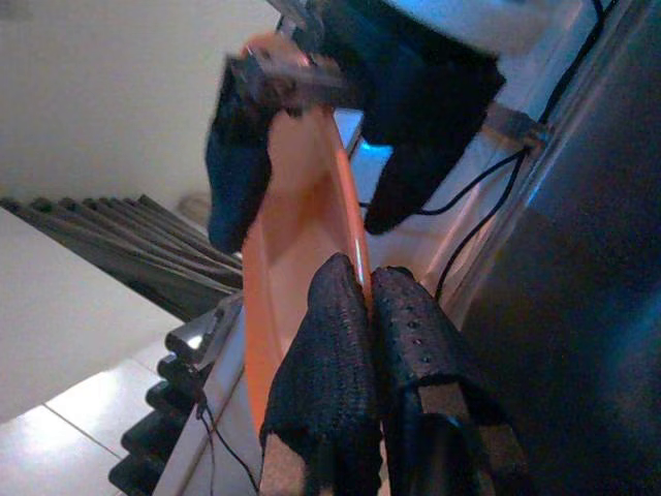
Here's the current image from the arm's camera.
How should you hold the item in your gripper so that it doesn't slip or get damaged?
Firmly but gently by its rim
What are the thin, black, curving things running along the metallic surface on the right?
Cables
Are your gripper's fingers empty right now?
No, they are holding something.
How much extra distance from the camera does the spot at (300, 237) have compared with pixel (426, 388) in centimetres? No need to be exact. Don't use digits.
Fourteen centimetres.
